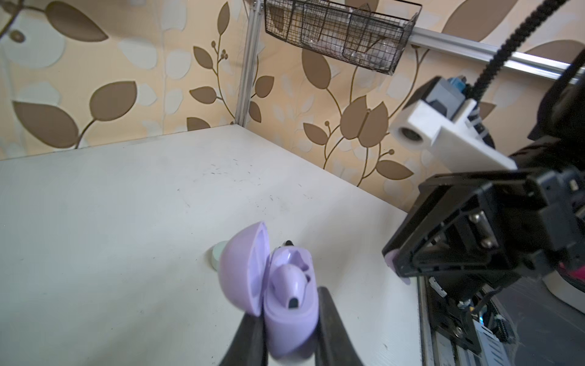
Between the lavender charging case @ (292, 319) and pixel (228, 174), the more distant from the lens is pixel (228, 174).
